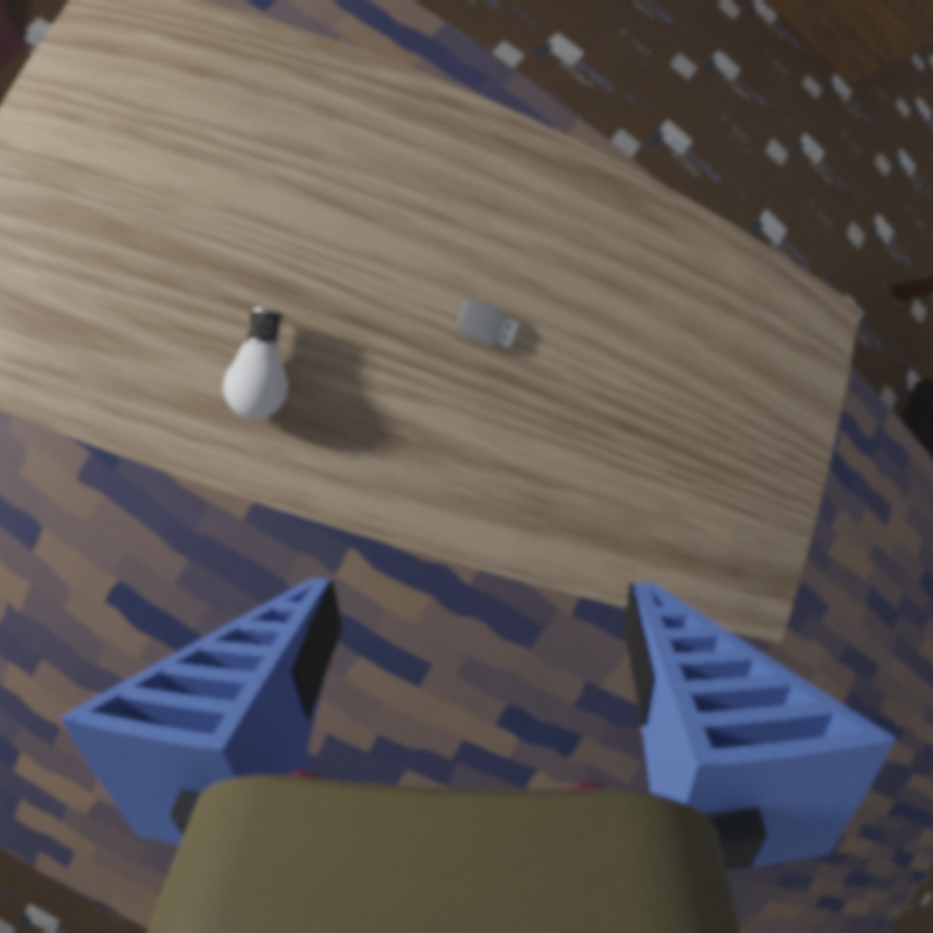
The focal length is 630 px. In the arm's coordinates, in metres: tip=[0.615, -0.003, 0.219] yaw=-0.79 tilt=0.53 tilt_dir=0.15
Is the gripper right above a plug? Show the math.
Plug: pixel (485, 322)
Going straight down, the gripper lands at: (381, 515)
Gap right in the picture ≈ 0.052 m
Gap up in the picture ≈ 0.099 m
Picture right, in the arm's axes = (cos(yaw), sin(yaw)) = (cos(-0.79), sin(-0.79)) = (0.704, -0.710)
Picture up, in the arm's axes = (-sin(yaw), cos(yaw)) = (0.710, 0.704)
Move = gap right × picture right + gap up × picture up = 0.052 × (0.704, -0.710) + 0.099 × (0.710, 0.704) = (0.107, 0.033) m
Goal = tip + move = (0.615, -0.003) + (0.107, 0.033) = (0.722, 0.030) m
Length of the move = √(0.107² + 0.033²) = 0.112 m
Lined up (within 0.02 m)? 0.112 ≥ 0.02, so no
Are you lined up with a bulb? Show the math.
Bulb: pixel (257, 369)
Going straight down, the gripper lands at: (381, 515)
Gap right in the picture ≈ -0.061 m
Gap up in the picture ≈ 0.069 m
Picture right, in the arm's axes = (cos(yaw), sin(yaw)) = (cos(-0.79), sin(-0.79)) = (0.704, -0.710)
Picture up, in the arm's axes = (-sin(yaw), cos(yaw)) = (0.710, 0.704)
Move = gap right × picture right + gap up × picture up = -0.061 × (0.704, -0.710) + 0.069 × (0.710, 0.704) = (0.006, 0.092) m
Goal = tip + move = (0.615, -0.003) + (0.006, 0.092) = (0.621, 0.089) m
Length of the move = √(0.006² + 0.092²) = 0.092 m
Lined up (within 0.02 m)? 0.092 ≥ 0.02, so no
